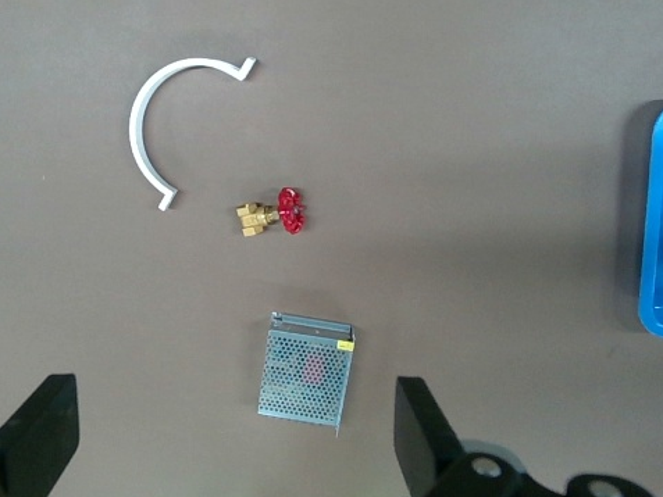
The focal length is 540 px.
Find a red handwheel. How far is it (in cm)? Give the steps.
Location: (291, 210)
Edges: (291, 188), (291, 232)
Span in the image = 232 - 188 = 44 px
True span ≈ 4.9 cm
Depth = focal length · true span / span in the image = 540 · 4.9 / 44 = 60.1 cm
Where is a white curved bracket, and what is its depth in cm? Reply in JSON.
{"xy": [136, 117], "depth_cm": 60.5}
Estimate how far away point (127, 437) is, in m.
0.703
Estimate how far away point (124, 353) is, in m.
0.682
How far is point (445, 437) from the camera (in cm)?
11.7
